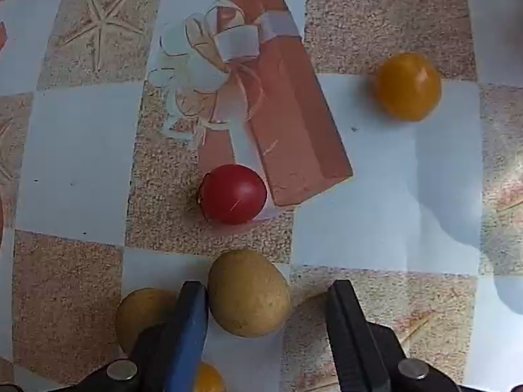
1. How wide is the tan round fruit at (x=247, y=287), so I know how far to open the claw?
23 millimeters
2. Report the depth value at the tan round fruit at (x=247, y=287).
113 millimeters
